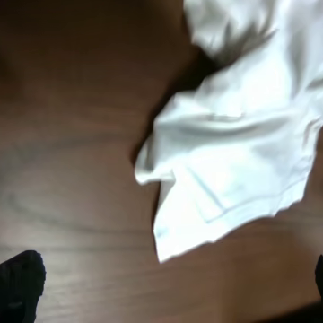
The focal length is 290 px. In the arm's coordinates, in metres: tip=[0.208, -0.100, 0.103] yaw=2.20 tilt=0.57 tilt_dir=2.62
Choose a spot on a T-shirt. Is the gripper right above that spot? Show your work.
T-shirt: pixel (241, 153)
Going straight down, the gripper lands at: (92, 178)
Offset right in the picture ~ 0.123 m
Offset up in the picture ~ 0.006 m
Picture right, in the arm's axes = (cos(yaw), sin(yaw)) = (cos(2.20), sin(2.20)) = (-0.589, 0.808)
Picture up, in the arm's axes = (-sin(yaw), cos(yaw)) = (-0.808, -0.589)
Move = offset right * picture right + offset up * picture up = 0.123 * (-0.589, 0.808) + 0.006 * (-0.808, -0.589) = (-0.077, 0.096) m
Target = tip + move = (0.208, -0.100) + (-0.077, 0.096) = (0.131, -0.004) m
Length of the move = sqrt((-0.077)**2 + 0.096**2) = 0.123 m
Lined up (within 0.02 m)? 0.123 >= 0.02, so no
